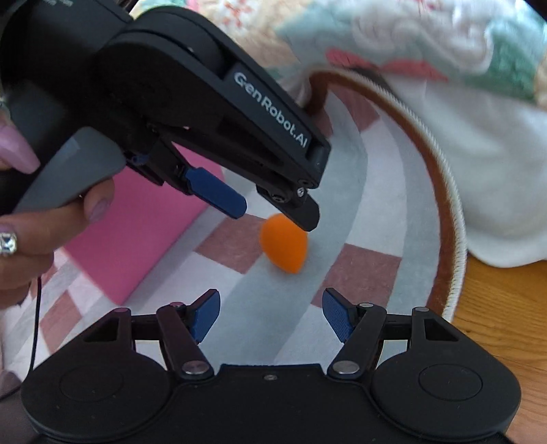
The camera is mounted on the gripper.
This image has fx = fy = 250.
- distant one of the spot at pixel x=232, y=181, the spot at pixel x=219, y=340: The spot at pixel x=232, y=181
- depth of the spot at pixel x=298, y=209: 13.4 centimetres
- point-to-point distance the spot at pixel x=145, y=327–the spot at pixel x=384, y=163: 23.0 centimetres
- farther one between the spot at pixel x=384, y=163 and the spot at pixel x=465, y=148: The spot at pixel x=384, y=163
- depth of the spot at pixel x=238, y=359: 16.1 centimetres
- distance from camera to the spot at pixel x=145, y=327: 8.0 centimetres
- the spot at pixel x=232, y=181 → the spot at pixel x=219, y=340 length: 20.2 centimetres
